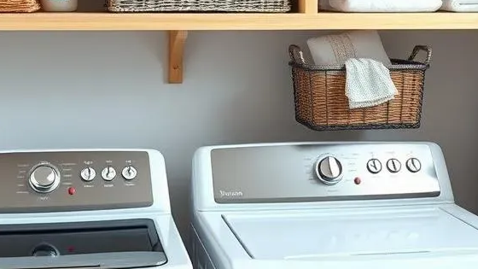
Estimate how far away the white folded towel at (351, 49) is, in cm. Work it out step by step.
Edges: (308, 51), (384, 48)
Actual size ≈ 20.2 cm
Size in the image = √((384 − 308)² + (51 − 48)²) = 76 px
Focal length ≈ 850 px
Distance from the camera = focal length × actual size / size in the image = 850 × 20.2 / 76 = 225.9 cm
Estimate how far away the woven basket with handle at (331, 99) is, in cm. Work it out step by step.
Edges: (291, 87), (424, 88)
Actual size ≈ 34.5 cm
Size in the image = √((424 − 291)² + (88 − 87)²) = 133 px
Distance from the camera = focal length × actual size / size in the image = 850 × 34.5 / 133 = 220.5 cm
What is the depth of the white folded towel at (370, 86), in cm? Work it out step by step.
Edges: (344, 88), (396, 88)
Actual size ≈ 13.0 cm
Size in the image = 396 − 344 = 52 px
Distance from the camera = focal length × actual size / size in the image = 850 × 13.0 / 52 = 212.5 cm
